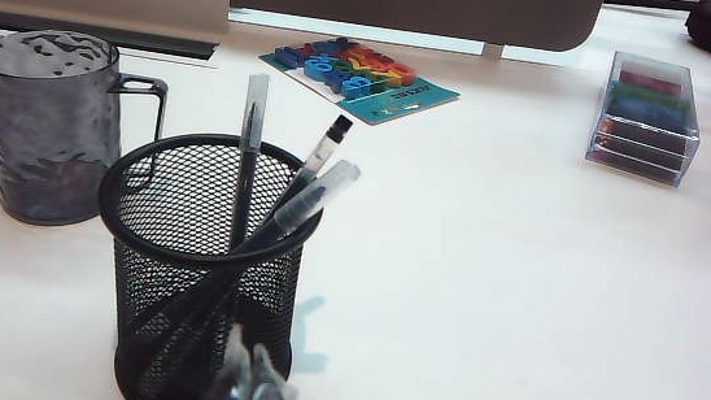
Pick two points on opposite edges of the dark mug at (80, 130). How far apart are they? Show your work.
Real span: about 11.8 cm
Edges: (63, 31), (95, 214)
Apparent span = sqrt((95 - 63)^2 + (214 - 31)^2) = 186 px
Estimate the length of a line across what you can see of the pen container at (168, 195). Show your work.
Real span: about 7.2 cm
Edges: (116, 287), (297, 271)
Apparent span = sqrt((297 - 116)^2 + (287 - 271)^2) = 182 px
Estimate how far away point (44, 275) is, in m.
0.322
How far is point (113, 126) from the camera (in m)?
0.357
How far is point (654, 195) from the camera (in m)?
0.473
